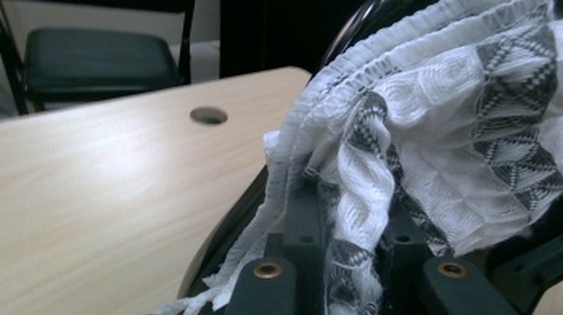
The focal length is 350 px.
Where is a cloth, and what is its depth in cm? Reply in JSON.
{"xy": [428, 124], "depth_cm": 8.9}
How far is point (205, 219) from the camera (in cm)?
33.4
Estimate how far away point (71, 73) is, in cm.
92.0
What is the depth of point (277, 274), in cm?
6.9
